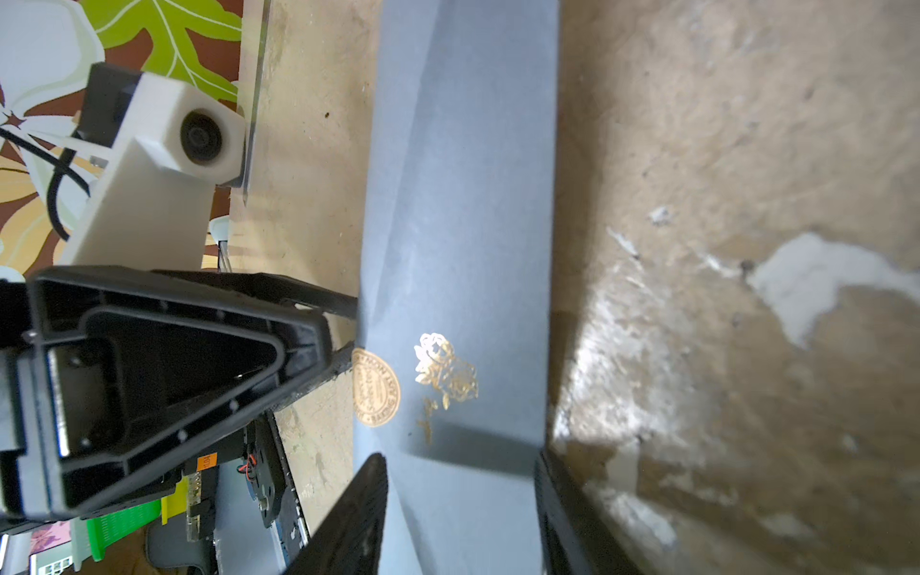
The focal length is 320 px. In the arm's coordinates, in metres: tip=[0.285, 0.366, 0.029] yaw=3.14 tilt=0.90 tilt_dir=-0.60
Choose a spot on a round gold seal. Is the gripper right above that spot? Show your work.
Round gold seal: at (375, 388)
Where the gripper would land: (504, 446)
Offset right in the picture ~ -0.034 m
Offset up in the picture ~ 0.017 m
Picture right, in the arm's axes = (cos(yaw), sin(yaw)) = (cos(3.14), sin(3.14)) = (-1.000, 0.002)
Picture up, in the arm's axes = (-sin(yaw), cos(yaw)) = (-0.002, -1.000)
Move = offset right * picture right + offset up * picture up = -0.034 * (-1.000, 0.002) + 0.017 * (-0.002, -1.000) = (0.034, -0.017) m
Goal = tip + move = (0.285, 0.366) + (0.034, -0.017) = (0.319, 0.349) m
Distance to move = sqrt(0.034**2 + (-0.017)**2) = 0.038 m
Lined up (within 0.02 m)? 0.038 >= 0.02, so no
